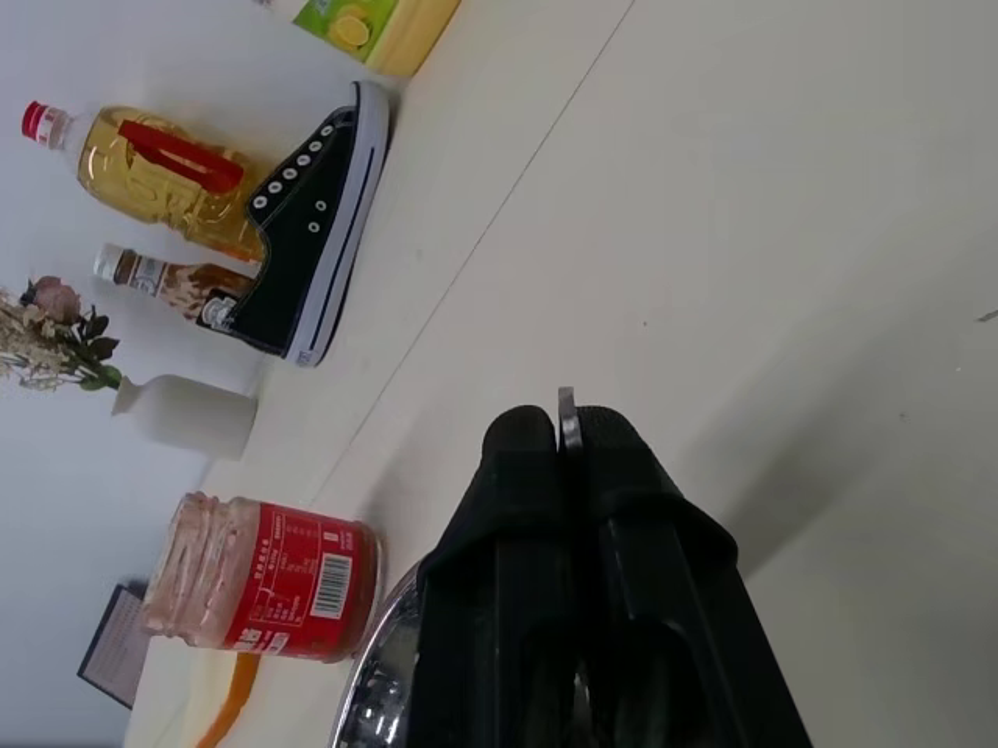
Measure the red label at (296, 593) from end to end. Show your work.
Real size: about 5.3 cm
Endpoints: (282, 653), (315, 515)
Apparent size = sqrt((315 - 282)^2 + (653 - 515)^2) = 142 px
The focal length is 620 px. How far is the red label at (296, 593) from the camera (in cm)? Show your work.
Depth = focal length * real size / apparent size = 620 * 5.3 / 142 = 23.1 cm
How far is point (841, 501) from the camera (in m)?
0.10
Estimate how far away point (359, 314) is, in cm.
43.3
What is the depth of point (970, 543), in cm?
8.5
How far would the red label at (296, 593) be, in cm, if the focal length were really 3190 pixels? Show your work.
Depth = focal length * real size / apparent size = 3190 * 5.3 / 142 = 119.1 cm
